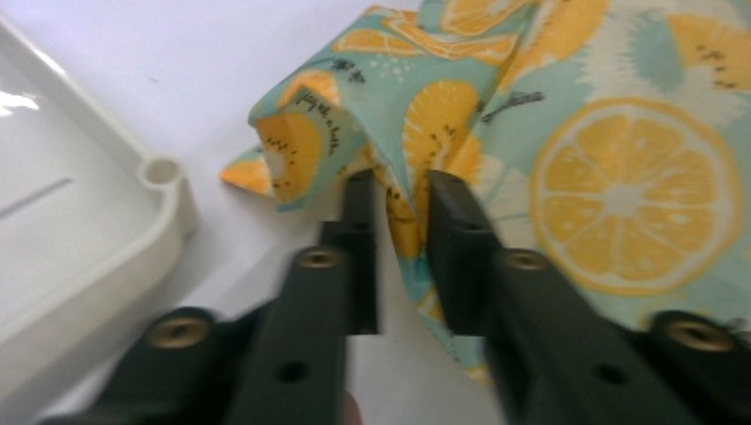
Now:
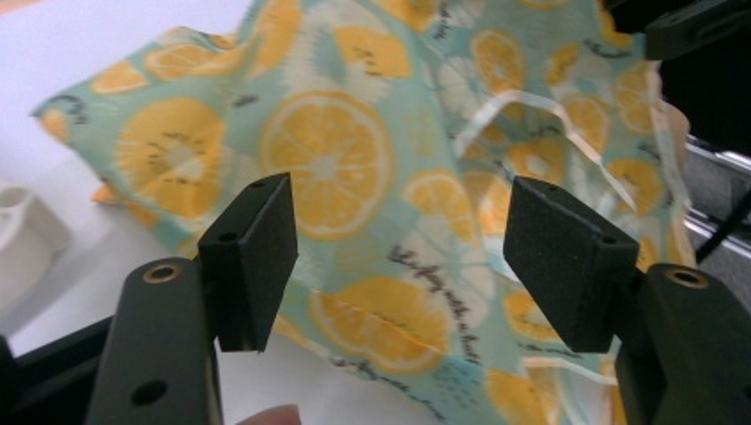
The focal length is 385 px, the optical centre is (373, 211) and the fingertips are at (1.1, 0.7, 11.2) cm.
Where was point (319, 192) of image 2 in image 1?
[609, 230]
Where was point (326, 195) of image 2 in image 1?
[621, 236]
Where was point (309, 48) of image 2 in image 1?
[624, 39]
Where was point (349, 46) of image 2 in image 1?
[690, 43]
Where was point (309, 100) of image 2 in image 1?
[620, 108]
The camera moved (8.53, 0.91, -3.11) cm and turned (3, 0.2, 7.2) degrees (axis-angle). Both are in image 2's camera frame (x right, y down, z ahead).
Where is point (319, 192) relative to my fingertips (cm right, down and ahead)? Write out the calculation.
Match in image 1: (609, 230)
Lens distortion: small
Without the rotation = (609, 230) rotated by (-3, -0.2, -7.2) degrees = (609, 220)
Parallax in x = 609 - 319 = 290 px
Pixels from centre = 609 - 373 = 236 px
Depth = (focal length * move right - pixels from centre * move ahead) / parallax = (385 * 8.53 - 236 * (-3.11)) / 290 = (3284.05 - (-733.96)) / 290 = 4018.01 / 290 = 13.9 cm
Right of the camera = (x - centre x) * depth / focal length = (319 - 373) * 13.9 / 385 = -1.9 cm
Down from the camera = (y - centre y) * depth / focal length = (192 - 211) * 13.9 / 385 = -0.7 cm
Offset = (right, down, depth) - fingertips = (-1.9, -0.7, 13.9) - (1.1, 0.7, 11.2) = (-3.0, -1.4, 2.7) cm
If I closed now, would that point be between the fingertips? no
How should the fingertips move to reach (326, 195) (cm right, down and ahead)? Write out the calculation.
Match in image 1: (621, 236)
Lens distortion: small
Without the rotation = (621, 236) rotated by (-3, -0.2, -7.2) degrees = (622, 225)
Parallax in x = 622 - 326 = 296 px
Pixels from centre = 622 - 373 = 249 px
Depth = (focal length * move right - pixels from centre * move ahead) / parallax = (385 * 8.53 - 249 * (-3.11)) / 296 = (3284.05 - (-774.39)) / 296 = 4058.44 / 296 = 13.7 cm
Right of the camera = (x - centre x) * depth / focal length = (326 - 373) * 13.7 / 385 = -1.7 cm
Down from the camera = (y - centre y) * depth / focal length = (195 - 211) * 13.7 / 385 = -0.6 cm
Offset = (right, down, depth) - fingertips = (-1.7, -0.6, 13.7) - (1.1, 0.7, 11.2) = (-2.8, -1.3, 2.5) cm
If I closed now, would that point be between the fingertips? no
